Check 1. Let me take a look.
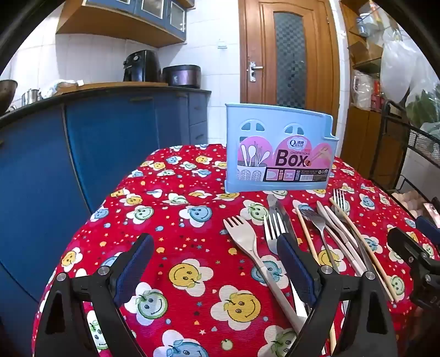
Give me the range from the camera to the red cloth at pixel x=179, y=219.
The depth is 0.197 m.
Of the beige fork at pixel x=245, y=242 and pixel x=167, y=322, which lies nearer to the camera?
Pixel x=167, y=322 is closer.
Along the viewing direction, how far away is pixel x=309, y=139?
Maybe 0.218 m.
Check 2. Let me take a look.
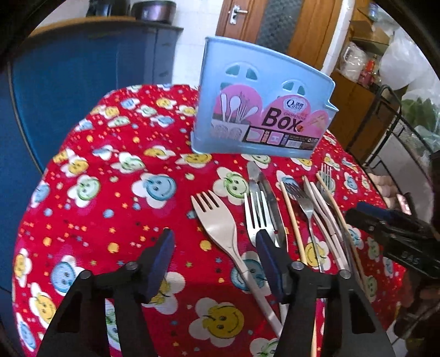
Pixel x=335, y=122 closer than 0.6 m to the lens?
No.
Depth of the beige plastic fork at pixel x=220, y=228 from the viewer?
Around 0.131 m.
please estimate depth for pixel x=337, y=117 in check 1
That's 1.092 m.
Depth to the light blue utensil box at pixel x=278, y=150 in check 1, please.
About 0.225 m.
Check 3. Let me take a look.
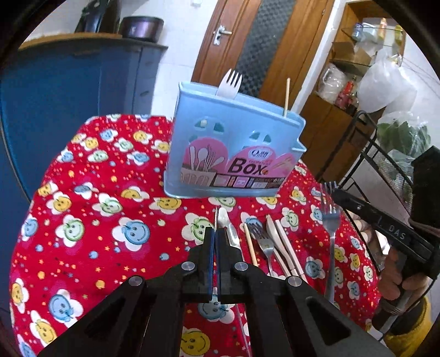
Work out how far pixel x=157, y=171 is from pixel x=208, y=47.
Around 1.230 m, point to point.
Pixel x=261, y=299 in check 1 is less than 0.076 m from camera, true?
No.
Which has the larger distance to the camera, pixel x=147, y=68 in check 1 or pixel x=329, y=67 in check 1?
That's pixel x=329, y=67 in check 1.
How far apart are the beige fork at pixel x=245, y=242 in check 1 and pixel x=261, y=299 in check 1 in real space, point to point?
They're about 0.062 m apart.
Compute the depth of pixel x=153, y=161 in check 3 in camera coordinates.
About 0.269 m from the camera.
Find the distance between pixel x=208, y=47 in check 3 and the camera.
It's about 0.946 m away.
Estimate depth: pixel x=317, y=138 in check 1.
The camera is 0.216 m from pixel x=317, y=138 in check 1.
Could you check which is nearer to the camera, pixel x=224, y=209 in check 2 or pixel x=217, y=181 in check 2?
Pixel x=224, y=209 in check 2 is nearer the lens.
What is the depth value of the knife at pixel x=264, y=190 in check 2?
It's 0.161 m away.
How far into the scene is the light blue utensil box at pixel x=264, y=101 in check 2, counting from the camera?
About 0.156 m from the camera.
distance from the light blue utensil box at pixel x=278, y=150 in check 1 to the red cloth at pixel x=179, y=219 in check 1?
It comes to 0.163 m.
